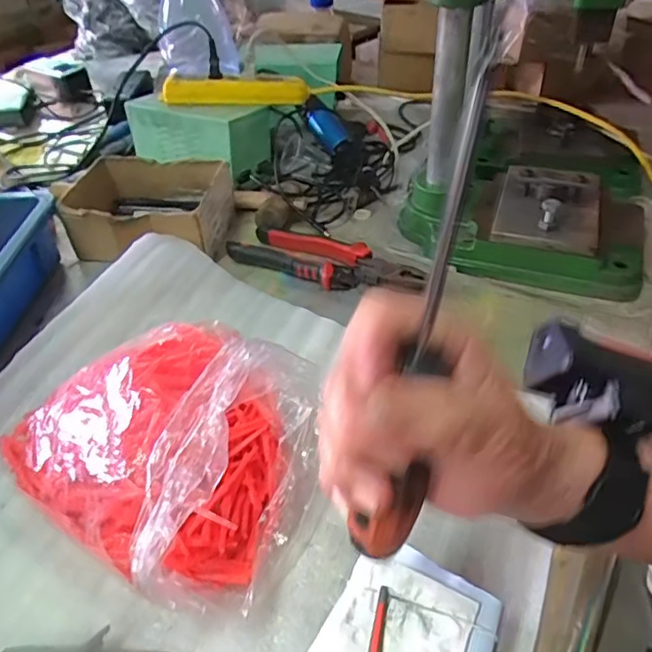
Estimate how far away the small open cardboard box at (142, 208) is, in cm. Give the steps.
Edge pixels: (57, 208), (235, 208)
Actual size parallel to the image plane ~ 20.3 cm
Size in the image = 235 - 57 = 178 px
Focal length ~ 570 px
Depth = focal length * actual size / size in the image = 570 * 20.3 / 178 = 65.0 cm
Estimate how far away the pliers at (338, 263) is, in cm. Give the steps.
Edge pixels: (225, 247), (426, 280)
Actual size parallel to the image plane ~ 21.3 cm
Size in the image = sqrt((426 - 225)**2 + (280 - 247)**2) = 204 px
Depth = focal length * actual size / size in the image = 570 * 21.3 / 204 = 59.5 cm
